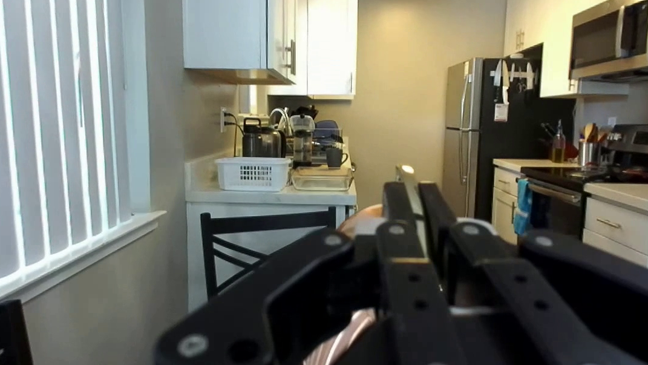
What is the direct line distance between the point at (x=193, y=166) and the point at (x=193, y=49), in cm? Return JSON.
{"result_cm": 43.6}
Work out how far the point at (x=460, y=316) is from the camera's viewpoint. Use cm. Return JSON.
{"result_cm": 9.6}
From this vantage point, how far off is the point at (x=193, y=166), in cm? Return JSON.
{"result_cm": 172.5}
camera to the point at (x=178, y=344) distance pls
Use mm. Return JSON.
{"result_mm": 86}
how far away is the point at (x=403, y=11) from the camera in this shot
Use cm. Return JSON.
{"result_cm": 398.8}
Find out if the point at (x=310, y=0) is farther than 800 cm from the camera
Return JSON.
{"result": false}
